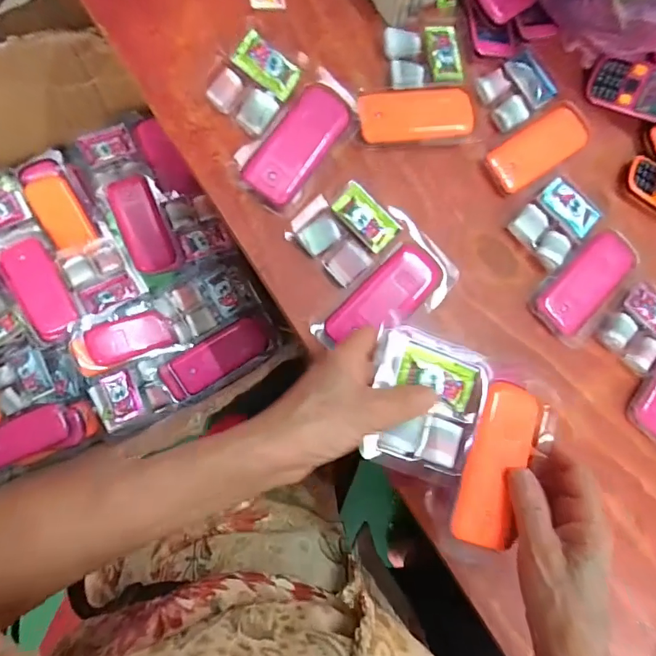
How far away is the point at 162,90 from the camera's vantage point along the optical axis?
0.347 m

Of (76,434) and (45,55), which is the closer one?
(45,55)

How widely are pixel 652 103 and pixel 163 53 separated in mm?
467

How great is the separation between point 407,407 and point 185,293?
0.310 m

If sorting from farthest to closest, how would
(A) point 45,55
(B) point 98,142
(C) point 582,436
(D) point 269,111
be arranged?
(B) point 98,142 > (A) point 45,55 > (C) point 582,436 > (D) point 269,111

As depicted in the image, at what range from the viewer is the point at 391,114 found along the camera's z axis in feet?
1.213

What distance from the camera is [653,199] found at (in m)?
0.414

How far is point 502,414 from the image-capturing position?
0.284 metres

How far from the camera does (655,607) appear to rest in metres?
0.374

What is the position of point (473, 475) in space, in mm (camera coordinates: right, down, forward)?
(95, 96, 274)

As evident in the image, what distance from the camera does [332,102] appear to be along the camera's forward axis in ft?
1.147

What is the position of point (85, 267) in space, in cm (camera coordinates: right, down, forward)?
(-27.5, -6.8, 47.4)

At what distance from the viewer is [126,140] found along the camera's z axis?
1.606 feet

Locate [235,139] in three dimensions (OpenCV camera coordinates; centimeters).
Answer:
(-7.8, -15.7, 34.9)

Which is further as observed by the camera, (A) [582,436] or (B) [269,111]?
(A) [582,436]

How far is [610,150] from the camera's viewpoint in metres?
0.430

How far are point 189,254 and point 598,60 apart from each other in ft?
1.543

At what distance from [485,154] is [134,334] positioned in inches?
16.17

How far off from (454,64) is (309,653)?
45.8cm

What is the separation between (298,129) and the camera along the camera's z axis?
345mm

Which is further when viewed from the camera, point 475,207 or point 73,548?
point 475,207

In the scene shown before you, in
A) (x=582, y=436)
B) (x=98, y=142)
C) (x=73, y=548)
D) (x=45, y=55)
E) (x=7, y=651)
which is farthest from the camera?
(x=98, y=142)

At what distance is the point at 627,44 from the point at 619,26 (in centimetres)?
3.1
